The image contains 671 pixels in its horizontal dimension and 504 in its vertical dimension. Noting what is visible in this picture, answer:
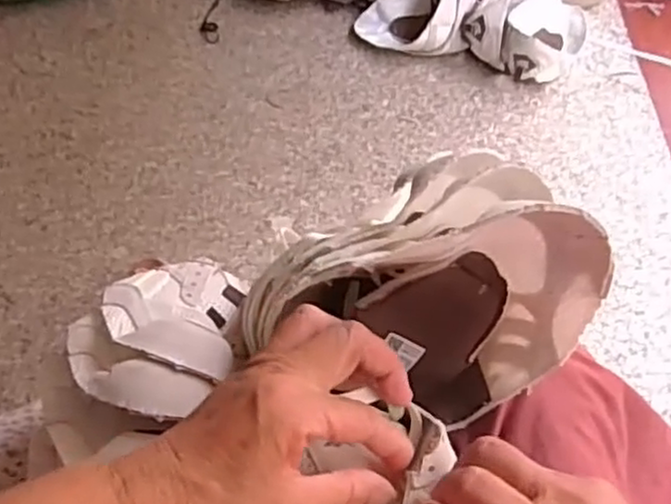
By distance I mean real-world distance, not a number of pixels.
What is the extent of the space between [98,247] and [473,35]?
727mm

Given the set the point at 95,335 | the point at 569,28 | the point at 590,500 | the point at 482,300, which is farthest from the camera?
the point at 569,28

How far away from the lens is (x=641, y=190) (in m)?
1.10

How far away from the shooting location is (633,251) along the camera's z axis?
1035 millimetres

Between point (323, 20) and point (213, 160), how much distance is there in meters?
0.41

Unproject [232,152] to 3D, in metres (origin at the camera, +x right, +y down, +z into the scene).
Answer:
(-0.170, -0.163, 1.217)

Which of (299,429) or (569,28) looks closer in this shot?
(299,429)

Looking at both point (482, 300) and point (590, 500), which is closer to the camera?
point (590, 500)

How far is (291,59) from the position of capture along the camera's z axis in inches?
53.56

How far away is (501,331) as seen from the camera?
0.43 meters

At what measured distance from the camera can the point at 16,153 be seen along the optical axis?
1.23 metres

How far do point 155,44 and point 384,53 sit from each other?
0.44 m

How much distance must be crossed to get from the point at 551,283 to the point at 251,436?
0.18 meters

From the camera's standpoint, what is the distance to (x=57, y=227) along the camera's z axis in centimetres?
113.3

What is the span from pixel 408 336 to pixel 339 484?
0.444 feet

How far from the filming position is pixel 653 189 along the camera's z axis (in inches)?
43.35

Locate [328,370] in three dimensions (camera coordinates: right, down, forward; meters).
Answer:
(-0.003, 0.054, 0.318)

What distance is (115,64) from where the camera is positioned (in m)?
1.38

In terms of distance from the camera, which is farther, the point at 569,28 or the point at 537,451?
the point at 569,28

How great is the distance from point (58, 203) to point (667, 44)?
3.840 ft

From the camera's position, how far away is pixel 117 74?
4.452 ft

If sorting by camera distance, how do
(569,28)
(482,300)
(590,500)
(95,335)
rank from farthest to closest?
(569,28), (95,335), (482,300), (590,500)

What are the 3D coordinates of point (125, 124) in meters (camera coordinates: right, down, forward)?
(-0.363, -0.217, 1.270)
